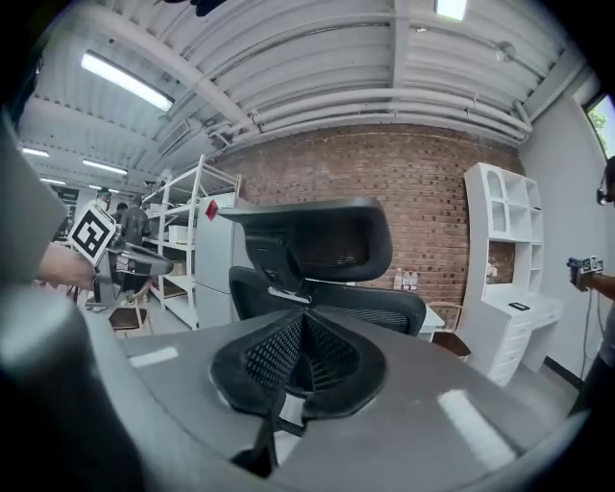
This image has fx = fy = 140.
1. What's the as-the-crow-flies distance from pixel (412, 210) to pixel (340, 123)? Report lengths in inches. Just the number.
50
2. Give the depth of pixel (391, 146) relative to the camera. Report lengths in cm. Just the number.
127
